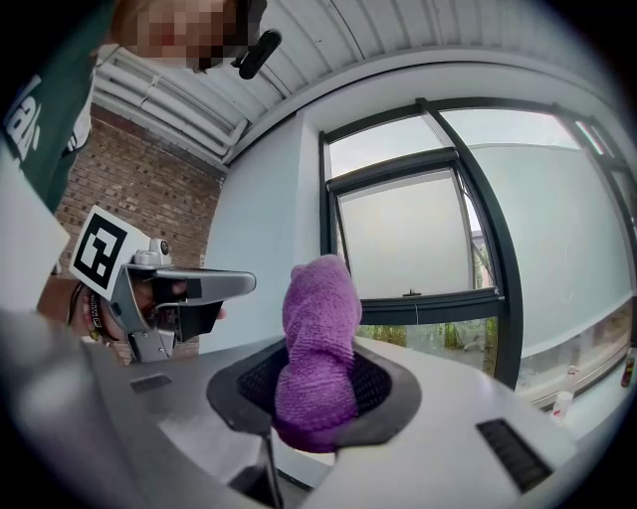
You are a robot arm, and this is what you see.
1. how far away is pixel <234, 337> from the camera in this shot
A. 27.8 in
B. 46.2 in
A
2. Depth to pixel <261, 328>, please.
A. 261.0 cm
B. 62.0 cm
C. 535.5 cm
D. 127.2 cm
B
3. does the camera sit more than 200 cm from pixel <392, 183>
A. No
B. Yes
A
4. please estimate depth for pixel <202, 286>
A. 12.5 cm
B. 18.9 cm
A
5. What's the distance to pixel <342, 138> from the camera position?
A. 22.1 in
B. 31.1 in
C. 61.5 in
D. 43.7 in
D
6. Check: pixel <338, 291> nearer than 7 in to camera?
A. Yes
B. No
A
